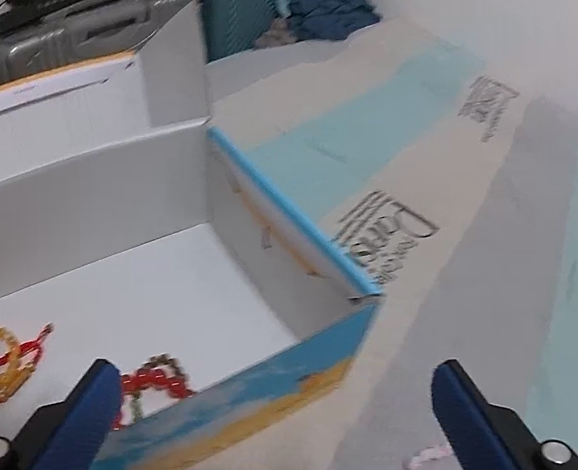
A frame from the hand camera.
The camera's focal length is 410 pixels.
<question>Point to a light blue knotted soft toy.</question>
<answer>This photo doesn't show any light blue knotted soft toy.</answer>
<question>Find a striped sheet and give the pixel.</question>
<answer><468, 194></answer>
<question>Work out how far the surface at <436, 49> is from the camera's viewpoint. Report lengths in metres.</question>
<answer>about 0.918 meters</answer>
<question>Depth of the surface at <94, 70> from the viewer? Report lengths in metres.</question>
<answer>about 0.483 meters</answer>
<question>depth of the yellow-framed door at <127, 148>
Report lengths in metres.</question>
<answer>I'd need a view that shows the yellow-framed door, and this one doesn't.</answer>
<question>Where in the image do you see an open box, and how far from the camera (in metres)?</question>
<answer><270, 392>, 0.232 meters</answer>
